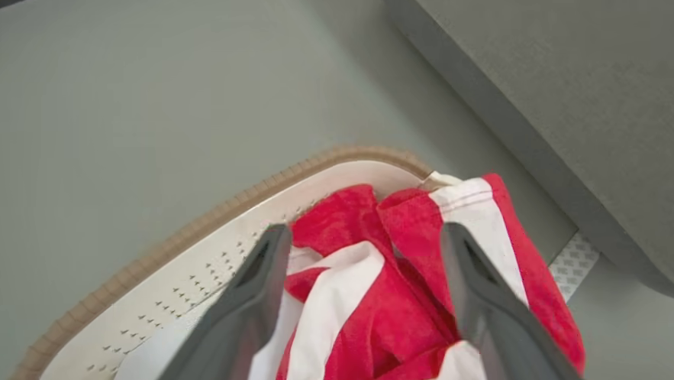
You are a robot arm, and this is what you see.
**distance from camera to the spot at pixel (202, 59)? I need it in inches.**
Its depth is about 17.7 in.

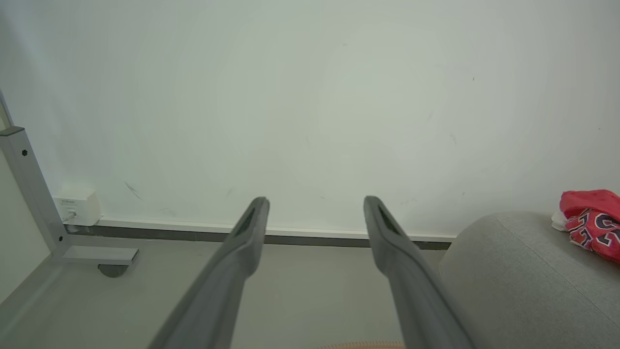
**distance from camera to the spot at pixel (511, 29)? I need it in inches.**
Its depth is about 21.4 in.

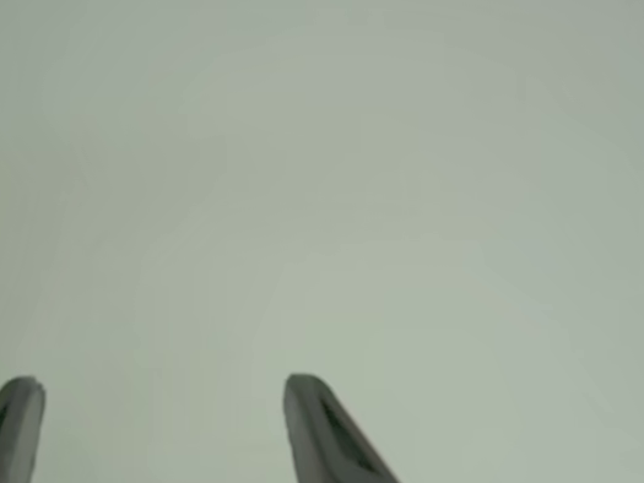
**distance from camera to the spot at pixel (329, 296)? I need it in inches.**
Its depth is about 27.4 in.

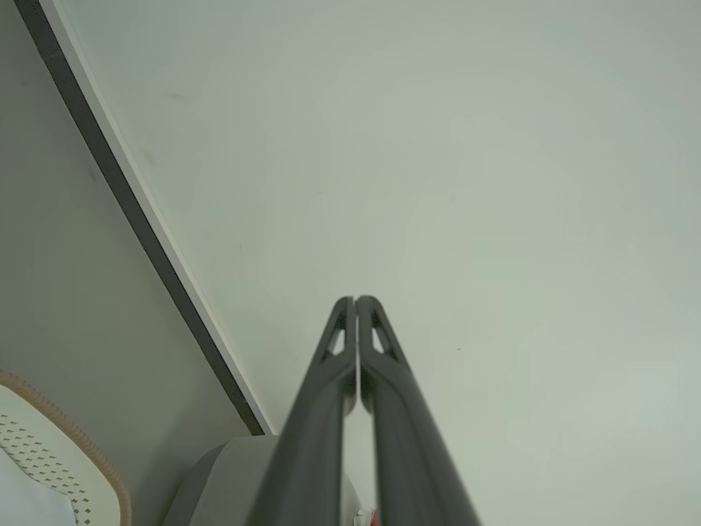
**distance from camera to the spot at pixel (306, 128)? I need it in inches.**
Its depth is about 23.1 in.

